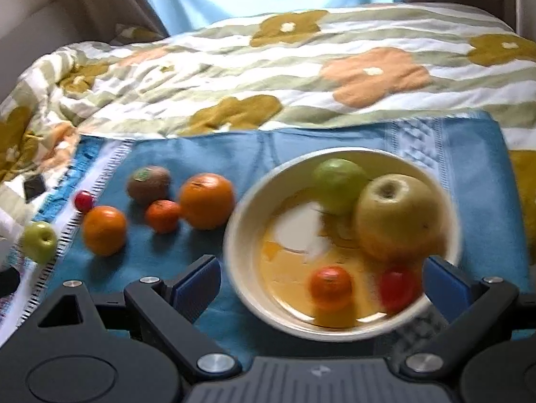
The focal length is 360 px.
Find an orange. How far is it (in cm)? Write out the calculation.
Location: (207, 195)
Opposite edges: (207, 173), (207, 229)
Span in the image = 229 - 173 = 56 px
Real span ≈ 5.8 cm
Distance from the camera = focal length * real span / span in the image = 360 * 5.8 / 56 = 37.3 cm
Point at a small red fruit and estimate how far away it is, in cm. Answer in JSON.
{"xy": [82, 200], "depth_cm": 41.5}
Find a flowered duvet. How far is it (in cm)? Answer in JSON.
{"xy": [350, 66], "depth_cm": 94.1}
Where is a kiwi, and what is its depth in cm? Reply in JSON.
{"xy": [148, 185], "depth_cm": 39.5}
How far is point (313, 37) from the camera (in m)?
1.12
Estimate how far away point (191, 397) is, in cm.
4.7
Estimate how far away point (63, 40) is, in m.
1.39
